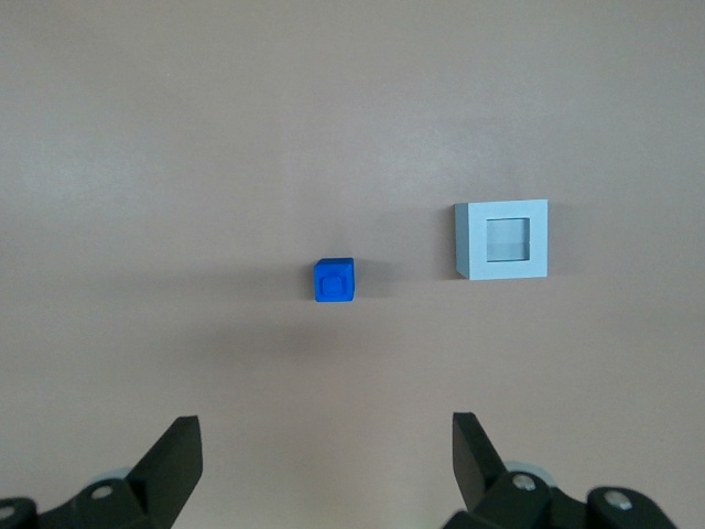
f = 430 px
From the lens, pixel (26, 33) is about 55.0 cm away.
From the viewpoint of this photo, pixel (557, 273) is 57.2 cm away.
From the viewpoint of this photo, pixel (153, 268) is 58.6 cm away.
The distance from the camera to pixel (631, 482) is 60.6 cm.
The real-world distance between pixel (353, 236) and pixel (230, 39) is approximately 30.0 cm.
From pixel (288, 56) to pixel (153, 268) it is 33.8 cm.
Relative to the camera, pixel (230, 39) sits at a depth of 54.5 cm.
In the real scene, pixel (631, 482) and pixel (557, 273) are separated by 32.8 cm, point to point.
